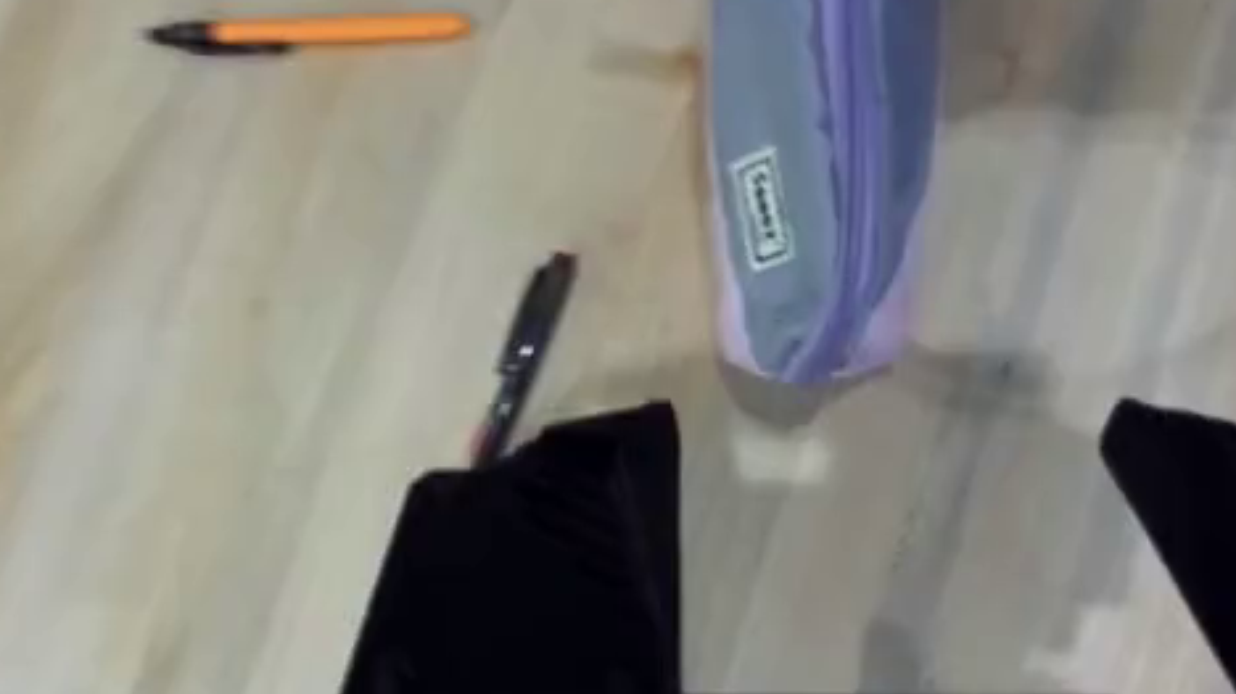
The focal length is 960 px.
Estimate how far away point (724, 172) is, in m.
0.349
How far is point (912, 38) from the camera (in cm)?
31.4
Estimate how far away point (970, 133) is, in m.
0.381
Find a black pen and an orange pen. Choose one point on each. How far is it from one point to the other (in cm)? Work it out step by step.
Black pen: pixel (555, 275), depth ≈ 39.0 cm
Orange pen: pixel (273, 35), depth ≈ 41.7 cm
Gap across the image ≈ 16.5 cm
Depth gap = 41.7 − 39.0 = 2.7 cm
Straight-line distance = √(gap across the image² + depth gap²) = √(16.5² + 2.7²) = 16.7 cm
